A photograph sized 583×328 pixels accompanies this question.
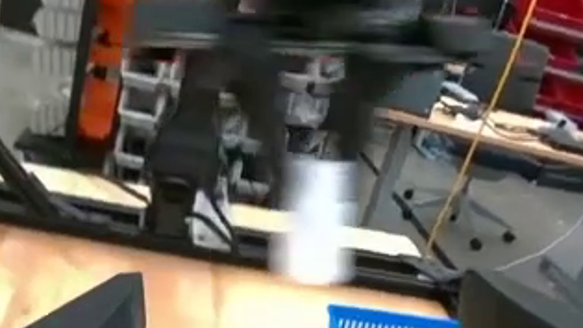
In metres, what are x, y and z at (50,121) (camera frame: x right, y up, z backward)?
(-1.178, 0.208, -2.822)

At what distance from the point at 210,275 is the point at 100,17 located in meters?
2.244

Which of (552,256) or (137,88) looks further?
(552,256)

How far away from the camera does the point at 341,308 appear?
58.5 cm

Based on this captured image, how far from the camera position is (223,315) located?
616mm

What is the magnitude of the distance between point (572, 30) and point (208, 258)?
4.814 meters

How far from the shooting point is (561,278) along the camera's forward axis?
3.135 m

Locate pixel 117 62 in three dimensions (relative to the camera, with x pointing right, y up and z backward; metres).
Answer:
(-0.796, 0.462, -2.669)

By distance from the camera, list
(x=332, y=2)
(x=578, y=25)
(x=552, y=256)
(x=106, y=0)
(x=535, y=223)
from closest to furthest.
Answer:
1. (x=332, y=2)
2. (x=106, y=0)
3. (x=552, y=256)
4. (x=535, y=223)
5. (x=578, y=25)

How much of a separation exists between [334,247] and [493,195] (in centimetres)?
409.4

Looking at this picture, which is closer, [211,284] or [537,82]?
[211,284]

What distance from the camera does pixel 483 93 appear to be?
132.79 inches

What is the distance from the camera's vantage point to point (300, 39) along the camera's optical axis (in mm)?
288

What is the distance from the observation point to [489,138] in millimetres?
2372

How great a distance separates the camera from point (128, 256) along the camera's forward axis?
2.202 ft

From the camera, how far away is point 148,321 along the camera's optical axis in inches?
22.46

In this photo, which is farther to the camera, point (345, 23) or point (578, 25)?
point (578, 25)

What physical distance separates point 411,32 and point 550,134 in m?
2.551

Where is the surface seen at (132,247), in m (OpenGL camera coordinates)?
(-0.190, -0.099, -0.691)

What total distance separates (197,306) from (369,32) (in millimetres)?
410

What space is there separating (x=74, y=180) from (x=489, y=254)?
2.750 meters

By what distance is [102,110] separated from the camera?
2.706 metres

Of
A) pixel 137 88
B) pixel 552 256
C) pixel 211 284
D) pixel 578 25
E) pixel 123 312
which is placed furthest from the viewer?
pixel 578 25
